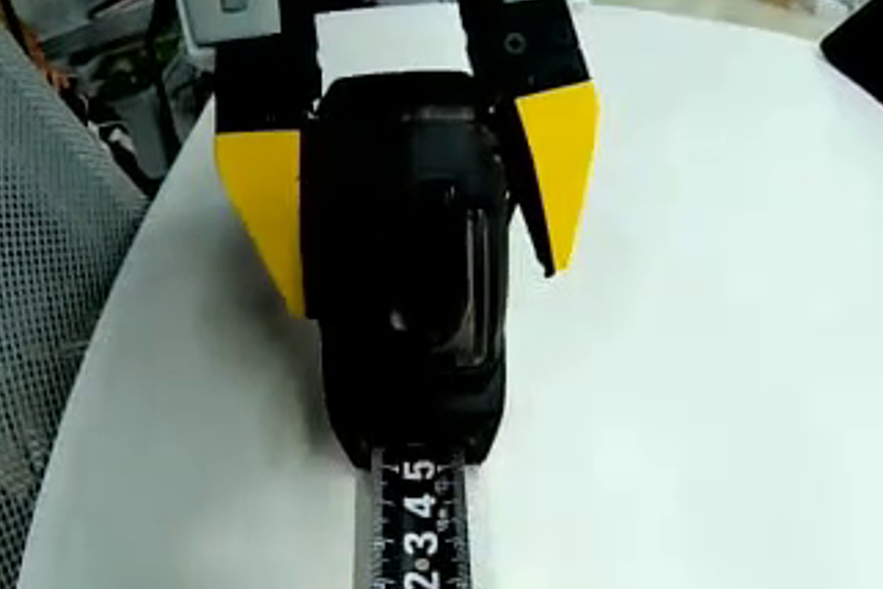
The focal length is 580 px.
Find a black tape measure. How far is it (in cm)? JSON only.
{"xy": [422, 571], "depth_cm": 12.1}
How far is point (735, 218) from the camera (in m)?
0.227
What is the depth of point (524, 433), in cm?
16.1
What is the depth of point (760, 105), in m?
0.314
